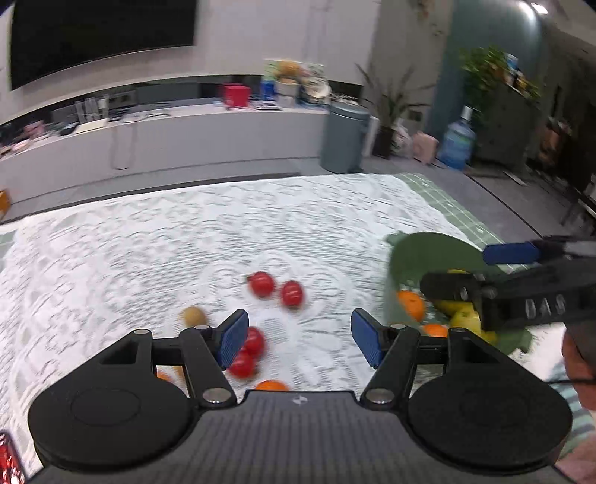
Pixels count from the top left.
1. In this picture, how far from the camera is point (306, 346) in m? Round it.
0.3 m
2. Which would the camera see as farther away: point (182, 145) or point (193, 386)?
Point (182, 145)
3. Q: distance between point (193, 386) and point (263, 88) in m? Round it.
1.8 m
4. Tell me how far into the scene point (263, 88) sits, measured from the camera. Report lengths in m. Round it.
1.5 m
5. Guess how far point (272, 174) is from the lens. Report lengths in m. Round it.
1.5 m
6. Is point (299, 326) out past 0.5 m from the camera? (Y/N)
N
7. Quick check: how far is point (182, 145) from point (346, 169) in m? Round it.
1.0 m
8. Estimate, in the real 3D scene, the distance from point (272, 174) to point (306, 346). Report lengths in m. Round it.
1.3 m
